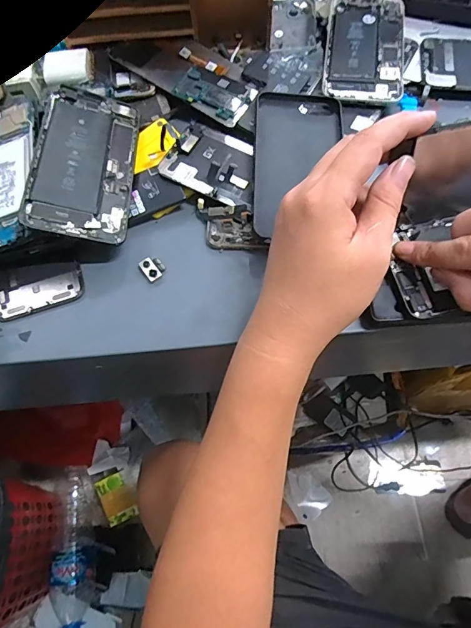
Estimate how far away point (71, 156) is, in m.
0.334
